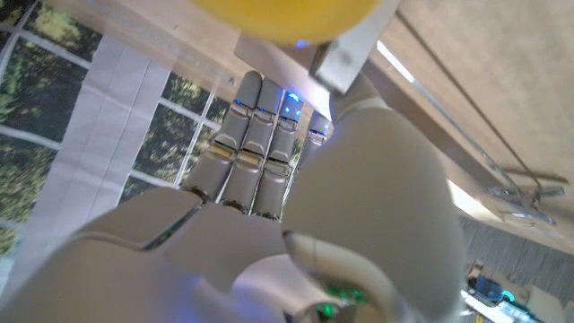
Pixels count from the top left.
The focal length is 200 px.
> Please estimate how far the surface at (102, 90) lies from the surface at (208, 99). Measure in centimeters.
I get 25.1cm.
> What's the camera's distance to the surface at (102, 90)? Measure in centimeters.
Somewhere near 51.0cm.
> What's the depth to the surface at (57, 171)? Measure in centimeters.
It's 49.4cm away.
